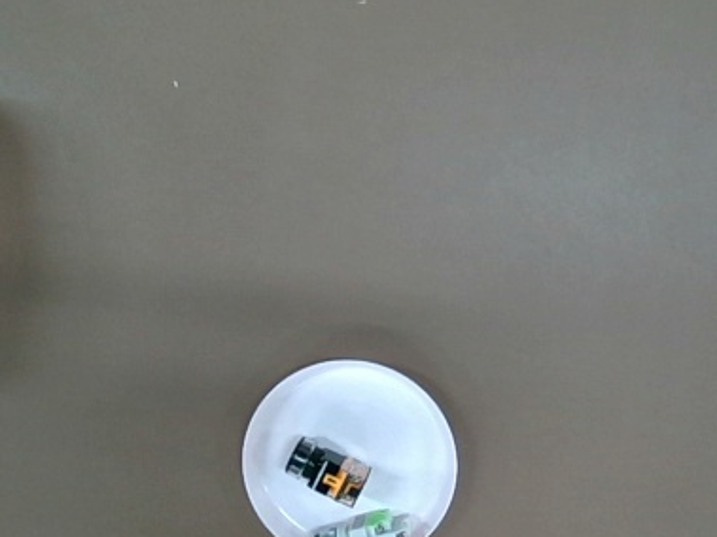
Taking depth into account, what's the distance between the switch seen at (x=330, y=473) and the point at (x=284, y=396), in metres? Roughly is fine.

~0.08 metres

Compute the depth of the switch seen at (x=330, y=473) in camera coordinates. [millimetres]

~602 millimetres

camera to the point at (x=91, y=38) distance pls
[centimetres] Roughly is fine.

~64 centimetres

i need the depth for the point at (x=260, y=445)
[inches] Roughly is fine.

~25 inches

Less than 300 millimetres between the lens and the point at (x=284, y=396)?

no

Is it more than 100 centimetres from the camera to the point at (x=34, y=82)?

no

